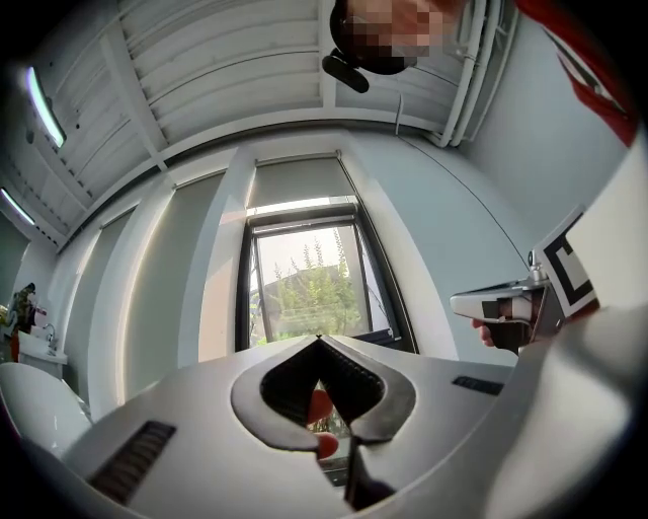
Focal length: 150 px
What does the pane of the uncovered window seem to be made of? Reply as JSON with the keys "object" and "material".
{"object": "window pane", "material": "glass"}

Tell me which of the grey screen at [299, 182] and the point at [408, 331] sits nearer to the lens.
The point at [408, 331]

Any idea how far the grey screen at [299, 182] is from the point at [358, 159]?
42.9 cm

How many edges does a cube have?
Twelve edges

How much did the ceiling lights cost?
Can't tell from the photo

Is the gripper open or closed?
Open, with a gap showing

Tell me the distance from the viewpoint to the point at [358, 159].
84.3 cm

